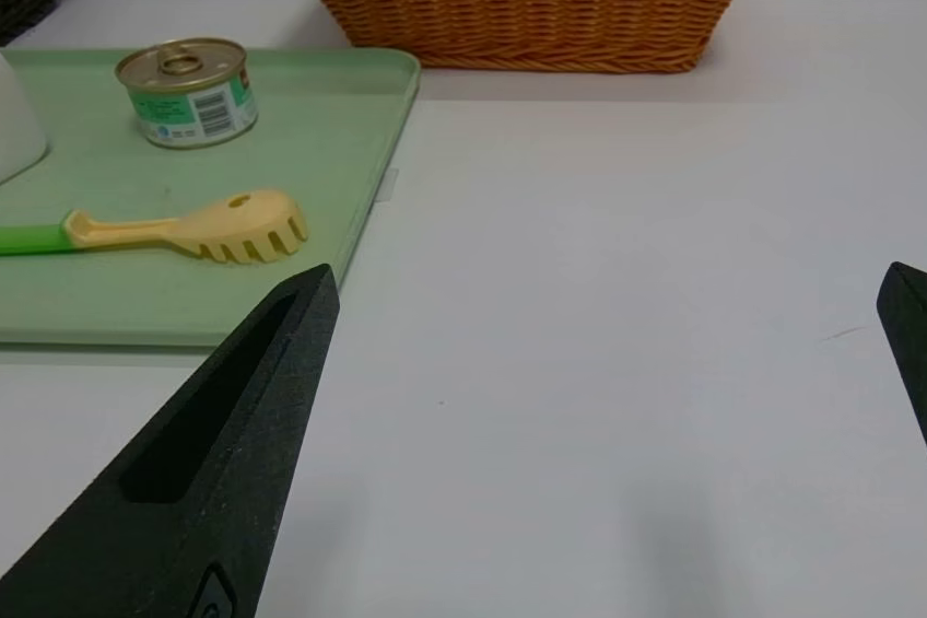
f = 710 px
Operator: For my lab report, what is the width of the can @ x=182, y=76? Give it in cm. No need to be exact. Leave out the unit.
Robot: 6
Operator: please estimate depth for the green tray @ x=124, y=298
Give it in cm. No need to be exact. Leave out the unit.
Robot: 29
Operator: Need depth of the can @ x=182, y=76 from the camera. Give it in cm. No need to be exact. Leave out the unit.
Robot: 37
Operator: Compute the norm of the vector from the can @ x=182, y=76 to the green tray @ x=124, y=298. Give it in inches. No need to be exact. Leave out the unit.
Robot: 6
